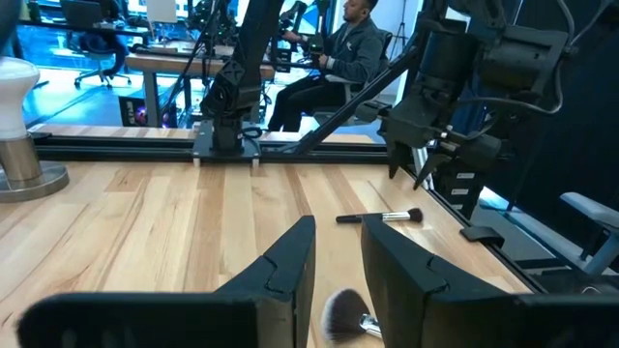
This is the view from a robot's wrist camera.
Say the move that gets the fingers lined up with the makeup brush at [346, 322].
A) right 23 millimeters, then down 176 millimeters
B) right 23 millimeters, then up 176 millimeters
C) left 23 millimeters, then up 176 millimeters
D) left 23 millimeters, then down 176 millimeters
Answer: A) right 23 millimeters, then down 176 millimeters
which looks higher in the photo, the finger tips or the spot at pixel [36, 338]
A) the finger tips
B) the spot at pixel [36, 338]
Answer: A) the finger tips
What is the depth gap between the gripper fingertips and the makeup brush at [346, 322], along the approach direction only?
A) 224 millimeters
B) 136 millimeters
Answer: B) 136 millimeters
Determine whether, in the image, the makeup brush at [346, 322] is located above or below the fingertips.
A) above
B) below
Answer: B) below
